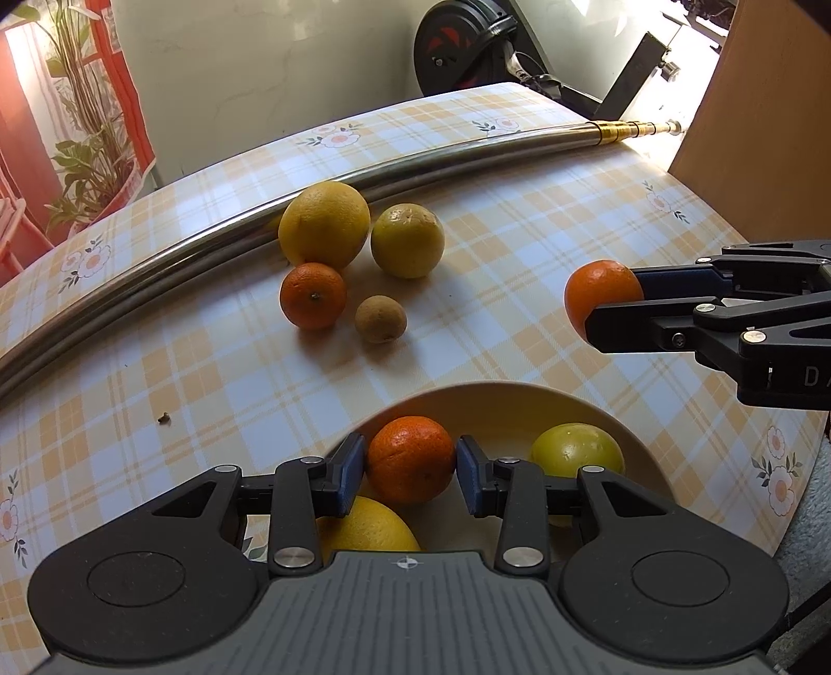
Determine whether the long shiny metal pole at (243, 233) or the small orange at (312, 291) is closer to the camera.
Answer:
small orange
What would you say the width of the small orange at (312, 291) is? I need it in mm. Number only.
Answer:
37
Distance between the long shiny metal pole at (243, 233) and the big lemon at (324, 226) please
I need it in mm. Number only.
Answer:
70
